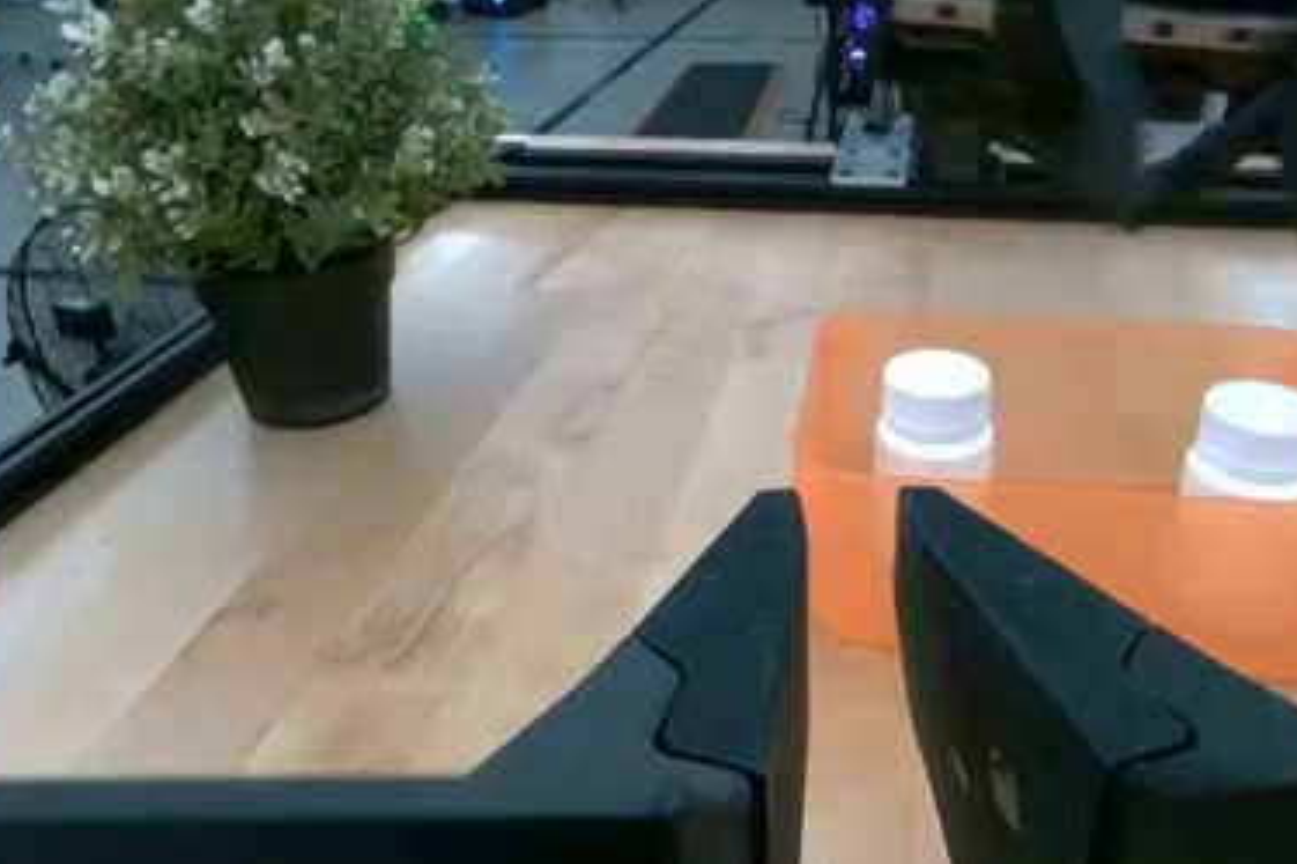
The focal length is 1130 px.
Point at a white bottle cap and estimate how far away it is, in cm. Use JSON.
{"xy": [931, 379], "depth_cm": 36.4}
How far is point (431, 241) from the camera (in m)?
0.700
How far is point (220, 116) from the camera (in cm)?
39.4
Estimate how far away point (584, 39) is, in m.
4.056
